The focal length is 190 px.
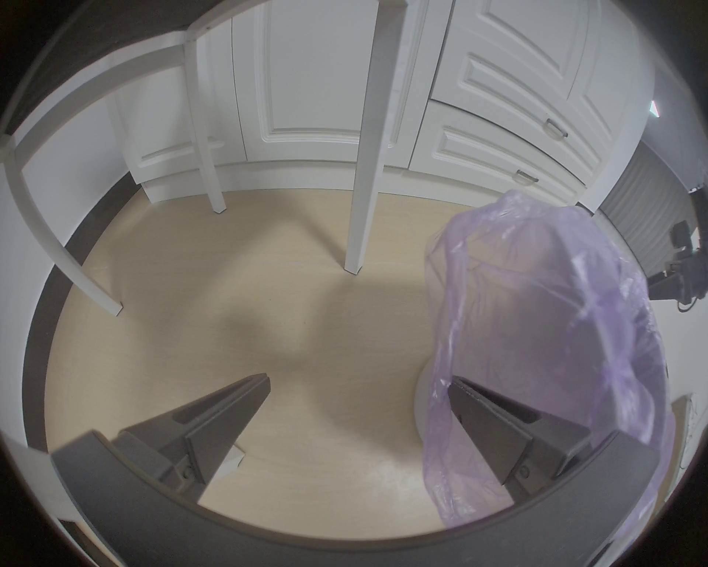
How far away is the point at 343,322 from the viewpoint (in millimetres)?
281

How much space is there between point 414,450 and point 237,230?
49.6 centimetres

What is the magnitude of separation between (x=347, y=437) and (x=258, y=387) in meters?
0.18

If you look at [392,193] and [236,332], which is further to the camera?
[392,193]

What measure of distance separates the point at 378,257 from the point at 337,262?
0.08 m

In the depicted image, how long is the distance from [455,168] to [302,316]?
0.53 m

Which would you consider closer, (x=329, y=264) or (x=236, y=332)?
(x=236, y=332)

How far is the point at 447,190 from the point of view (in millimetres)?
496

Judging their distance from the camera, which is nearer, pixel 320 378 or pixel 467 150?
pixel 320 378

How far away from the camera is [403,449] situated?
0.625 feet

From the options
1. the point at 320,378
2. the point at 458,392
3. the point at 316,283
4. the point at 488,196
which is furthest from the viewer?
the point at 488,196

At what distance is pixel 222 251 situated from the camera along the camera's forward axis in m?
0.33

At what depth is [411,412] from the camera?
21.8 centimetres

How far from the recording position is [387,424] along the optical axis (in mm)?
208

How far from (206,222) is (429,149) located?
0.57m

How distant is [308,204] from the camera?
43.9 cm

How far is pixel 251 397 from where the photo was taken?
7.4 cm

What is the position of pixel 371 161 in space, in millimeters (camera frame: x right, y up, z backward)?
(18, 126, -176)

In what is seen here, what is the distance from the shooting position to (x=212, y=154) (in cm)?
34.4

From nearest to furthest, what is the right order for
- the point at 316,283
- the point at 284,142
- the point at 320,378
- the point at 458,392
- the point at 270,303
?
the point at 458,392 → the point at 320,378 → the point at 270,303 → the point at 316,283 → the point at 284,142

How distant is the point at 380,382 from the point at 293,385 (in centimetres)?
11.5

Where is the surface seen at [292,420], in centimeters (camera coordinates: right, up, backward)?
(-7.5, -16.8, -19.9)

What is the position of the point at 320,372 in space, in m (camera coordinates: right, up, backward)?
(-0.044, -0.117, -0.237)
